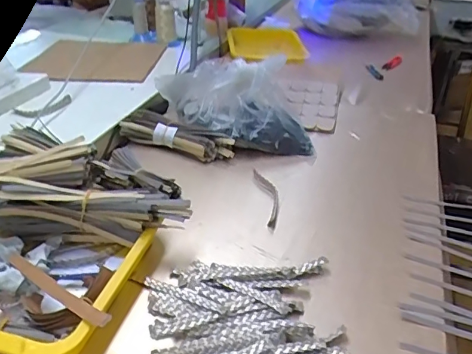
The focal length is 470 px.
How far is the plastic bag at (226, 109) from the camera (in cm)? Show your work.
Endpoints: (155, 78), (314, 154)
Real size ≈ 31.6 cm
Apparent size = √((314 - 155)² + (154 - 78)²) = 176 px
Distance from the camera = focal length · real size / apparent size = 470 · 31.6 / 176 = 84.4 cm
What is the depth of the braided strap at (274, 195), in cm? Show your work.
Endpoints: (255, 168), (272, 231)
Real size ≈ 9.8 cm
Apparent size = √((272 - 255)² + (231 - 168)²) = 65 px
Distance from the camera = focal length · real size / apparent size = 470 · 9.8 / 65 = 70.9 cm
